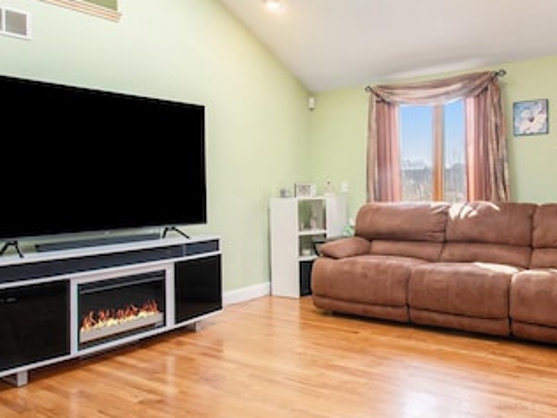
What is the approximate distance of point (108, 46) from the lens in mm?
3800

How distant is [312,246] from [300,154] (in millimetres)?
1091

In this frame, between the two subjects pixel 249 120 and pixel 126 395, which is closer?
pixel 126 395

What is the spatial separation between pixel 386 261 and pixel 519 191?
1541 mm

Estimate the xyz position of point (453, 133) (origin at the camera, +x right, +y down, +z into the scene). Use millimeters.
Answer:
(1836, -790, 4695)

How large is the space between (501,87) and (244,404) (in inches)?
141

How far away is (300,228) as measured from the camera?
16.9 ft

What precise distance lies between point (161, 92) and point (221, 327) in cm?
199

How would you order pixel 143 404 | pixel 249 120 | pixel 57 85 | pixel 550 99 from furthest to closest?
pixel 249 120
pixel 550 99
pixel 57 85
pixel 143 404

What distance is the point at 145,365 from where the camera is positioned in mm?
3341

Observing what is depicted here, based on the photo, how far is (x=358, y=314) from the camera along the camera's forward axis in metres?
4.06

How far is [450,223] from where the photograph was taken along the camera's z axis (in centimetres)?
412

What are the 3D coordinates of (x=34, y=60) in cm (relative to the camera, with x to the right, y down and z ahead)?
(-160, -101, 346)

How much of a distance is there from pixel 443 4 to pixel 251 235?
2825mm

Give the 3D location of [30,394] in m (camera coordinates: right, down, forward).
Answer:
(-1.31, 0.99, 3.01)

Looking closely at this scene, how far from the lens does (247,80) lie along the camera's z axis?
4.85 metres

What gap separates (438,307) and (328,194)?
2.01 metres

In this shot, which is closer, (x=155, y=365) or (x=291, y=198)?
(x=155, y=365)

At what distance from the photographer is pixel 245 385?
2.87m

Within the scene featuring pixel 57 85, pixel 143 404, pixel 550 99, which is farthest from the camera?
pixel 550 99

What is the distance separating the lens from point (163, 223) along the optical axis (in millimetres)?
3880

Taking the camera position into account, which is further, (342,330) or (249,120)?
(249,120)

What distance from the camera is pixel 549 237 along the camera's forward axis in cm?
353
